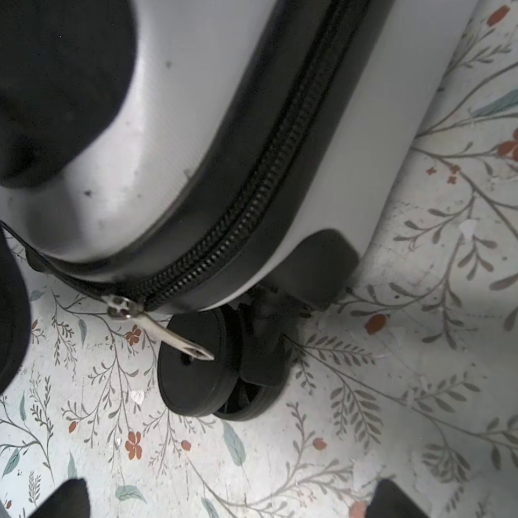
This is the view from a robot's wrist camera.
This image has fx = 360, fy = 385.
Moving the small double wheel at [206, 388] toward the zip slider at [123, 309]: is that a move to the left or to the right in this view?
left
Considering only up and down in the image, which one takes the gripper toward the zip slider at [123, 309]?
up
